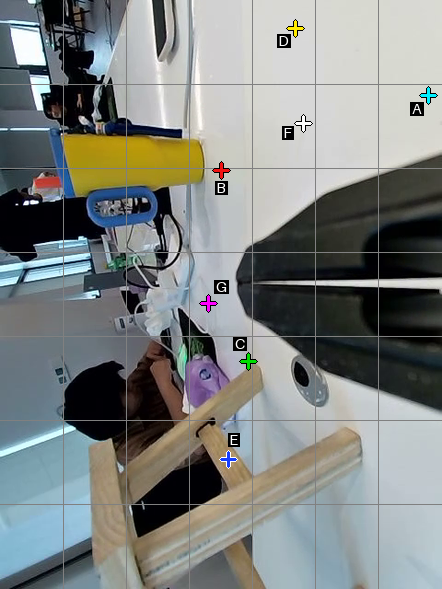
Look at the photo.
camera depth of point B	15.8 inches
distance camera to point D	9.0 inches
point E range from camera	11.7 inches
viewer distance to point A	6.2 inches
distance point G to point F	15.6 inches
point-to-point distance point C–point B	11.8 inches
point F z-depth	9.6 inches
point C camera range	18.3 inches
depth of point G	22.9 inches
